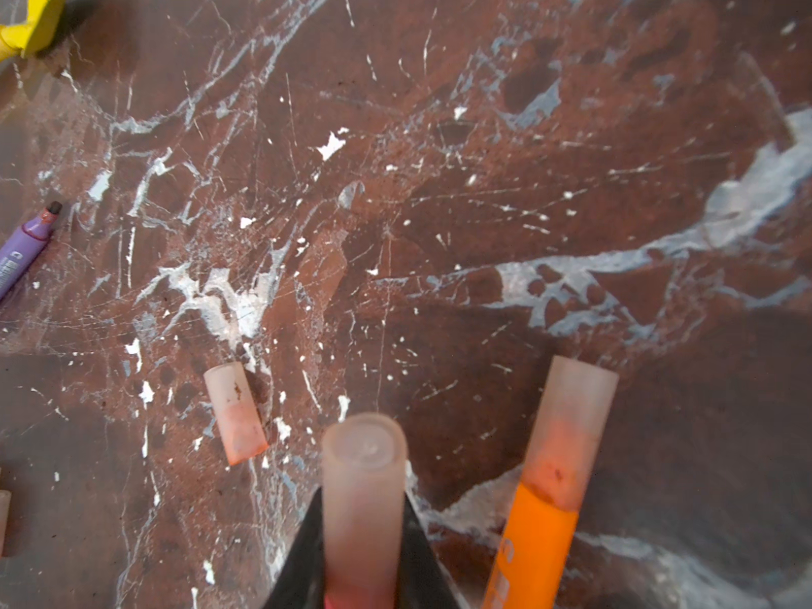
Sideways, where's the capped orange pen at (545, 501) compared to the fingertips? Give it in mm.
right 51 mm
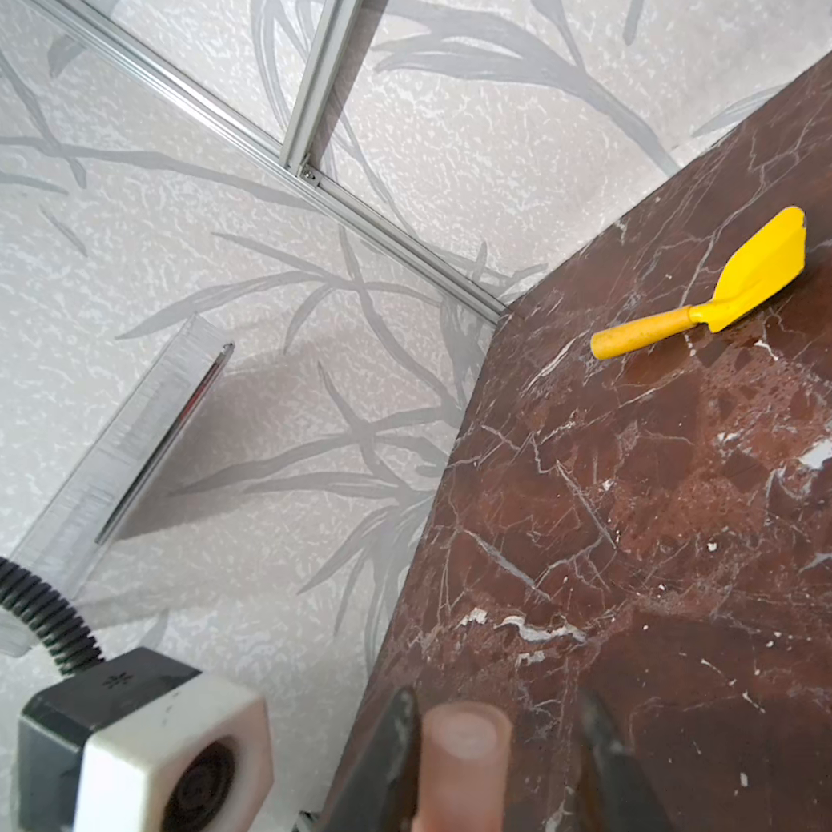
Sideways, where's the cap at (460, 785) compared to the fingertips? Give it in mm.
left 4 mm
